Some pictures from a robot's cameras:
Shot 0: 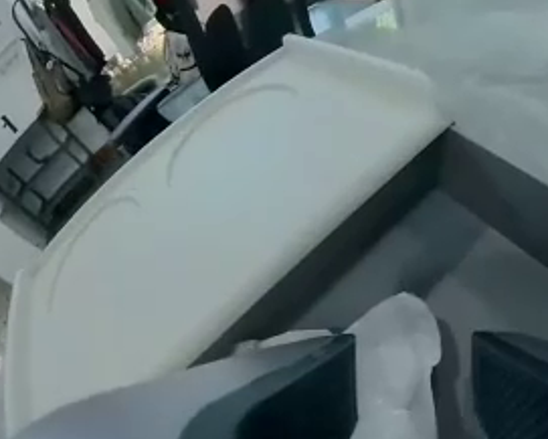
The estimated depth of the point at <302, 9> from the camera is 27 inches.
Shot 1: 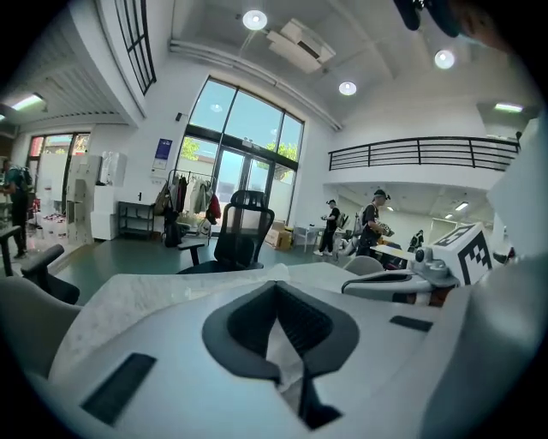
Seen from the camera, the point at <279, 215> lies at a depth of 161 inches.
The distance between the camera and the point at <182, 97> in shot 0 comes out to 108 inches.
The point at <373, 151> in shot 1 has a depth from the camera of 121 inches.
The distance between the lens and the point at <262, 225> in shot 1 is 42 inches.
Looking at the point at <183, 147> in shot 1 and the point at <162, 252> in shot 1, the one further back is the point at <183, 147> in shot 1.
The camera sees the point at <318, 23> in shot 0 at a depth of 98 inches.
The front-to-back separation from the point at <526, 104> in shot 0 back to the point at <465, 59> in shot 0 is 2 inches.
